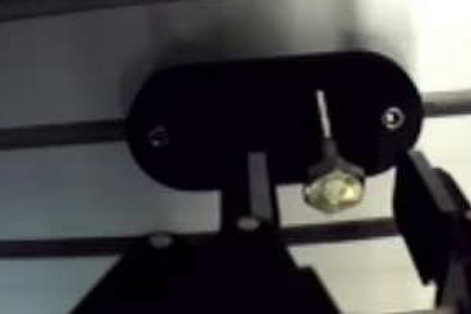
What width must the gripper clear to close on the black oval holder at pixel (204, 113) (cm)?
4 cm
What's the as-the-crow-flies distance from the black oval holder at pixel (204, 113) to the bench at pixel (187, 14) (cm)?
3 cm
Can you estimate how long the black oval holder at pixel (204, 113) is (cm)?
10 cm
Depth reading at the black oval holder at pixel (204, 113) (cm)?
22 cm
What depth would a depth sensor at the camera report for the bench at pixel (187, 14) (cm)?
22 cm
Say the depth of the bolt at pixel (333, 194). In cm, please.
18 cm
